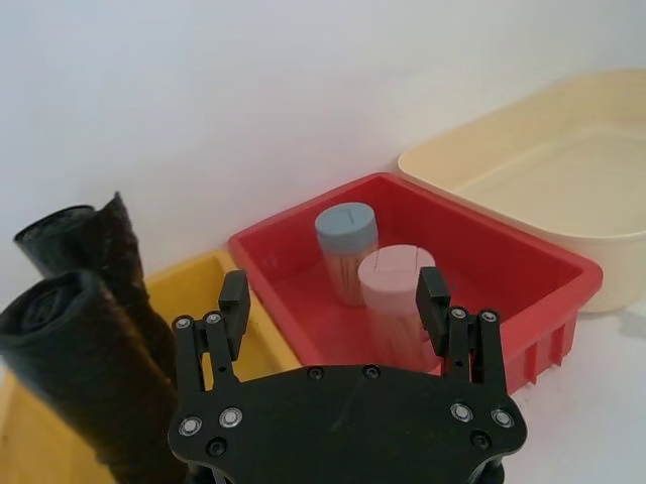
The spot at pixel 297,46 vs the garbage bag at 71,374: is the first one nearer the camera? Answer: No
